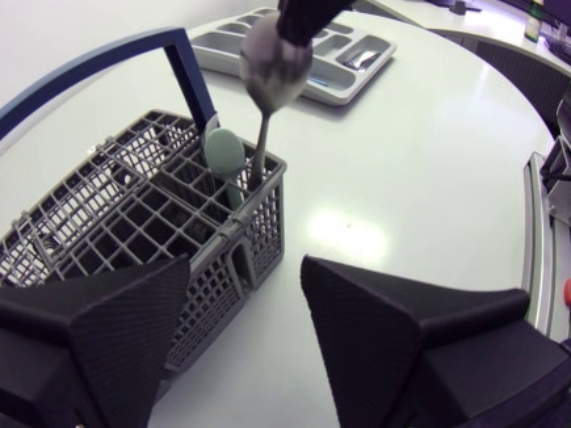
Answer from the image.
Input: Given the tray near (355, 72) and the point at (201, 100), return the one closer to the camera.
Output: point at (201, 100)
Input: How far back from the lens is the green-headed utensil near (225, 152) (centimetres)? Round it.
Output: 17
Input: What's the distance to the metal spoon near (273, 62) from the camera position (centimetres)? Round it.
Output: 9
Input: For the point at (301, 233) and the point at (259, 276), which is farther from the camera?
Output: point at (301, 233)
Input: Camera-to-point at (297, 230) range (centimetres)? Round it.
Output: 30
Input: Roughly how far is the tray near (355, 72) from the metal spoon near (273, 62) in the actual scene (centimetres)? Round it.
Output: 40
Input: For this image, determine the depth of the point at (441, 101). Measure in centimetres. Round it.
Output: 44
